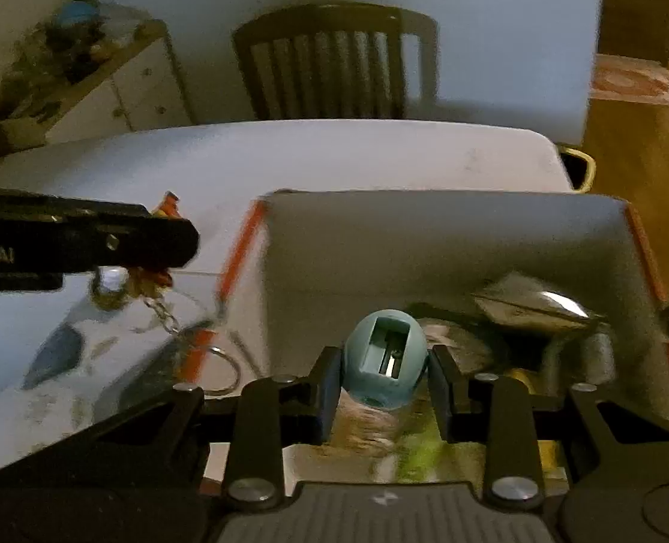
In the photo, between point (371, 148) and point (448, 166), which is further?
point (371, 148)

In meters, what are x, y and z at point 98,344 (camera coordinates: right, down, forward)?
(-0.233, 0.073, 0.393)

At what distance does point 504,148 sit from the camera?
1.604 feet

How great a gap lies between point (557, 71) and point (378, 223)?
1.054 metres

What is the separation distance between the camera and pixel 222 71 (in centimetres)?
124.3

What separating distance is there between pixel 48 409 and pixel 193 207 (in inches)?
11.16

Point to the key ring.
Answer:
[221, 371]

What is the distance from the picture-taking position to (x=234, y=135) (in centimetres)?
60.8

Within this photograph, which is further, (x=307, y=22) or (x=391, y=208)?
(x=307, y=22)

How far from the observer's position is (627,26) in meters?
1.961

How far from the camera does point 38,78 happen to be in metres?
0.950

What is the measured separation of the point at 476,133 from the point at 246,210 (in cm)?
29.3

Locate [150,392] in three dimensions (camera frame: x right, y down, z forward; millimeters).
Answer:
(-156, 102, 348)

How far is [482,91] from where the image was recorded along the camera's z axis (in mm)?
1146

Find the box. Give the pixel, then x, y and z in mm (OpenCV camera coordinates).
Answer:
(449,235), at (82, -26, 315)

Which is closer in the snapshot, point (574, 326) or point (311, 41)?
point (574, 326)

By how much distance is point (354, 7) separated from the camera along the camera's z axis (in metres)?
0.945

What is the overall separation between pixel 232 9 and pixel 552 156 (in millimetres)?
1023

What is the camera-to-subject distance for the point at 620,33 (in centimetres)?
200.8
